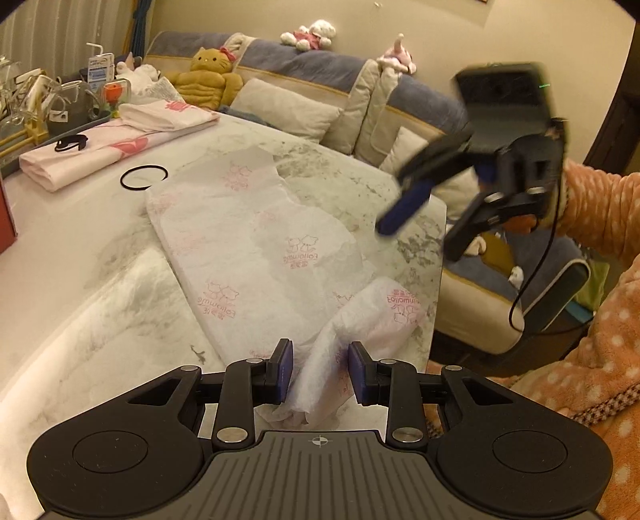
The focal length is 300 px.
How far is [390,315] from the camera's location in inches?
7.10

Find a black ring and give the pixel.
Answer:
(143, 179)

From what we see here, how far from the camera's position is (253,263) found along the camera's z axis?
0.203m

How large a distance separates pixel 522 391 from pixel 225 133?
523 mm

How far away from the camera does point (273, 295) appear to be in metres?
0.187

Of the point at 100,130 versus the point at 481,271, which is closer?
the point at 100,130

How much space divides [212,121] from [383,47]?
4.419 ft

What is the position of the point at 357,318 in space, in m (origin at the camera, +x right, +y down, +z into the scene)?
(0.021, 0.024, 0.169)

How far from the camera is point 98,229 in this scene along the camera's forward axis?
0.202 m

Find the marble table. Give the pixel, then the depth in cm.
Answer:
[100, 312], 15.5 cm

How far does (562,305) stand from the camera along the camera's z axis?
74.2cm

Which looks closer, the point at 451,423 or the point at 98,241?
the point at 451,423

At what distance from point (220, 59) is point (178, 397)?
1.730 metres

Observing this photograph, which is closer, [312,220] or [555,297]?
[312,220]

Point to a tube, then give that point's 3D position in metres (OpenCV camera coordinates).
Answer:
[359, 319], at (0.023, 0.024, 0.169)

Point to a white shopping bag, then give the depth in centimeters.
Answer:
(248, 248), 21.1 centimeters

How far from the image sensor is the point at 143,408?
0.064 meters

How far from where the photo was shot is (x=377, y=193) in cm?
36.6

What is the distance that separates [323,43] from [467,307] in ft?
4.821

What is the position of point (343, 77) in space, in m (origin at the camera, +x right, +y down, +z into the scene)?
(0.110, -0.945, 1.181)

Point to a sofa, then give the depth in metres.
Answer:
(303,70), 1.213 metres

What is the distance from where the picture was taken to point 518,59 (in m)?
0.938
